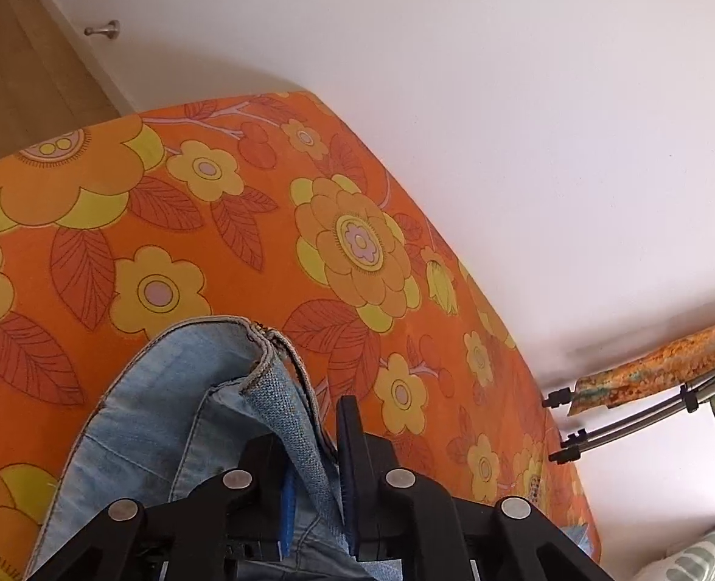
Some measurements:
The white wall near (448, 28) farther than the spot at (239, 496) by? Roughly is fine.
298 mm
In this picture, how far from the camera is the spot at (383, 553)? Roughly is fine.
66 mm
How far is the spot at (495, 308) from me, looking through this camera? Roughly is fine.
528 mm
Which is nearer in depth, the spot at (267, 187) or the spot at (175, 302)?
The spot at (175, 302)
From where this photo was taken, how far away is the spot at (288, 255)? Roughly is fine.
289 mm
